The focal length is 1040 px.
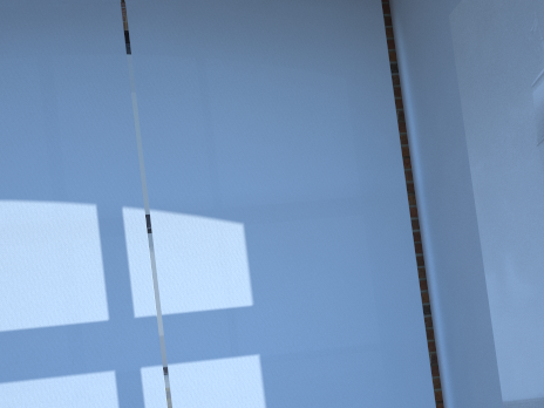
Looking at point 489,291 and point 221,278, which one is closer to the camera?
point 489,291

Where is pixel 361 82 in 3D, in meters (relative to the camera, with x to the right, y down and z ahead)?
(0.47, -0.63, 5.60)

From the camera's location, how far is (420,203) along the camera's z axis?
5531 mm

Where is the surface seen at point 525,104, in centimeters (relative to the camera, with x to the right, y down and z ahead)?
(101, -39, 421)

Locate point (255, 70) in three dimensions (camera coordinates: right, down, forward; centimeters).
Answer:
(-9, -68, 552)

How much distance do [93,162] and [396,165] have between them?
1.57m

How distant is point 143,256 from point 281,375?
916mm

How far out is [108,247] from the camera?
518 cm

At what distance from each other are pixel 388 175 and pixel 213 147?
928 millimetres

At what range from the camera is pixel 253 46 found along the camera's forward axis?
18.2ft

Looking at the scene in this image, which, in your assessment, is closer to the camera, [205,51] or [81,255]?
[81,255]

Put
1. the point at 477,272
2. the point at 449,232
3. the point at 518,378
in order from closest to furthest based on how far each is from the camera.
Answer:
the point at 518,378 → the point at 477,272 → the point at 449,232

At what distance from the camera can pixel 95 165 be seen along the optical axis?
526 cm

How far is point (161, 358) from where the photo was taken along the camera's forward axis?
5102 mm

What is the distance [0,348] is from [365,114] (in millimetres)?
2222

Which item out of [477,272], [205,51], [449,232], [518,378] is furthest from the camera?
[205,51]

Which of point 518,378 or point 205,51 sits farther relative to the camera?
point 205,51

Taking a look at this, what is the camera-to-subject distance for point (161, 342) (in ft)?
18.6

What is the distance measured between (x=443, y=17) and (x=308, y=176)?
1.04 metres

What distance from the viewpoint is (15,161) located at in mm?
5201

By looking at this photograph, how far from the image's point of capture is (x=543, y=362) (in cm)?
417

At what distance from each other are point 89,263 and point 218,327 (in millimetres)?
712

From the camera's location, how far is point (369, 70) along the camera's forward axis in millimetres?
5629
